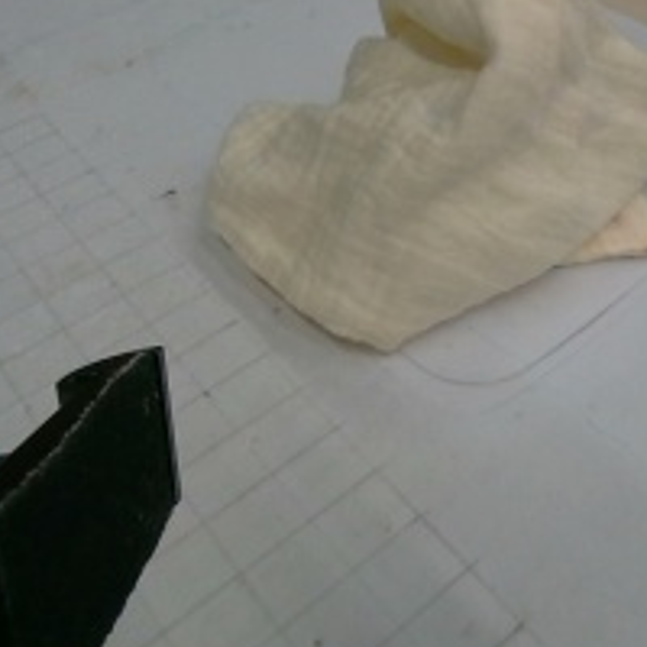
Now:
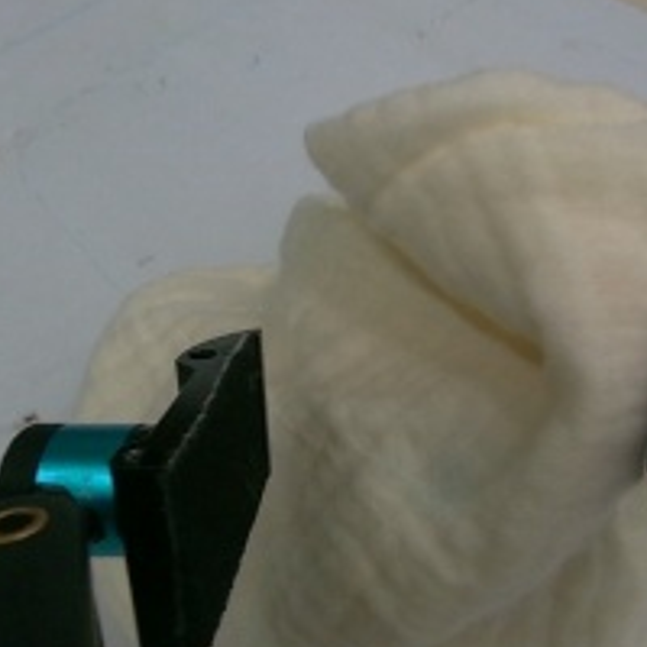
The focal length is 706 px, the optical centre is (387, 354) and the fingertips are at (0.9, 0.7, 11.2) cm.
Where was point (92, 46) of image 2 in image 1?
[195, 3]
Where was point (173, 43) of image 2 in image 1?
[252, 3]
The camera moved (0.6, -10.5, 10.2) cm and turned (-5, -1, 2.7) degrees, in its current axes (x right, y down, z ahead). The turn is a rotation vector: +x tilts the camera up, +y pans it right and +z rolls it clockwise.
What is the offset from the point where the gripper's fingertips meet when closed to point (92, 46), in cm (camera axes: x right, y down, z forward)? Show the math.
In image 1: (195, 3)
Lens distortion: small
Without the rotation = (195, 3) rotated by (5, 1, -2.7) degrees = (181, -66)
Shift in y = -66 - 46 = -112 px
Pixels from centre = -66 - 354 = -420 px
Depth = (focal length · move down - pixels from centre · move ahead) / shift = (706 · (-10.5) - (-420) · 10.2) / (-112) = (-7413 - (-4284)) / (-112) = -3129 / (-112) = 27.9 cm
Right of the camera ≈ -11.8 cm
Down from the camera ≈ -12.3 cm
From the fingertips = (right, down, depth) - fingertips = (-11.8, -12.3, 27.9) - (0.9, 0.7, 11.2) = (-12.7, -13.0, 16.7) cm
Between the fingers? no
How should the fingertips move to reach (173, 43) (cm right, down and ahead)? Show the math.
In image 1: (252, 3)
Lens distortion: small
Without the rotation = (252, 3) rotated by (5, 1, -2.7) degrees = (240, -69)
Shift in y = -69 - 43 = -112 px
Pixels from centre = -69 - 354 = -423 px
Depth = (focal length · move down - pixels from centre · move ahead) / shift = (706 · (-10.5) - (-423) · 10.2) / (-112) = (-7413 - (-4314.6)) / (-112) = -3098.4 / (-112) = 27.7 cm
Right of the camera = (x - centre x) · depth / focal length = (173 - 387) · 27.7 / 706 = -8.4 cm
Down from the camera = (y - centre y) · depth / focal length = (43 - 354) · 27.7 / 706 = -12.2 cm
From the fingertips = (right, down, depth) - fingertips = (-8.4, -12.2, 27.7) - (0.9, 0.7, 11.2) = (-9.3, -12.9, 16.5) cm
Between the fingers? no
